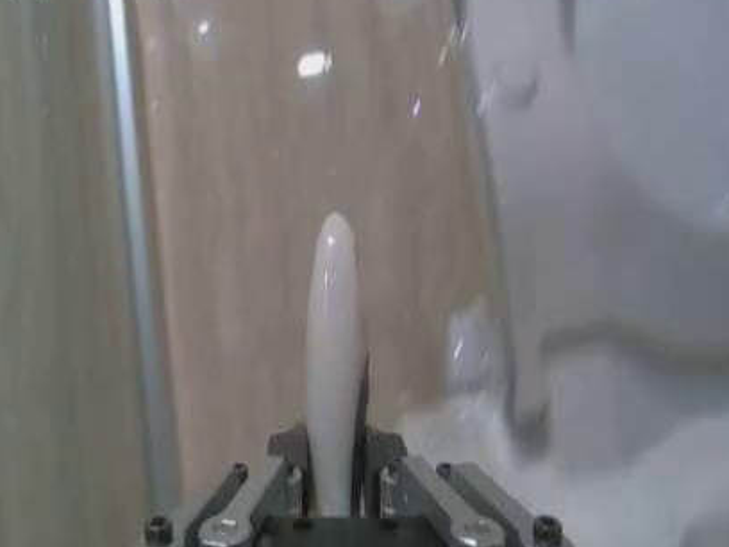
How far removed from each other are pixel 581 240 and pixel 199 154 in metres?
0.462

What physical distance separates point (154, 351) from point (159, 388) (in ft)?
0.110

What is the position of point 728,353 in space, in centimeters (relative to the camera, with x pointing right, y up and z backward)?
(28.8, -4.7, -49.0)

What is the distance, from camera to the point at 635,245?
47.7cm

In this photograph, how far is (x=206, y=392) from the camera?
0.698 metres

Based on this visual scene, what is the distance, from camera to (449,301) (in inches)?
30.12

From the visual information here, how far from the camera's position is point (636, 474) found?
0.478 m

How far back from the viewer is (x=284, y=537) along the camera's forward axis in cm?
13.0

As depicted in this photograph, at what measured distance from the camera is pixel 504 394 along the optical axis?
0.515 m

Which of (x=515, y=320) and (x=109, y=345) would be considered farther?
(x=109, y=345)

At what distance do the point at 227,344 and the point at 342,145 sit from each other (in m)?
0.233

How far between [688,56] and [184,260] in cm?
55.7

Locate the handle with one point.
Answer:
[335,333]

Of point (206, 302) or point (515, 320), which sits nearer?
point (515, 320)

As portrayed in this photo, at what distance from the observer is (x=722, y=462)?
0.474 metres

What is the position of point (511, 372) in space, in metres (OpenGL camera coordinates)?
(0.121, -0.062, -0.499)

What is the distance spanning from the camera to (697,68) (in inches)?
22.18
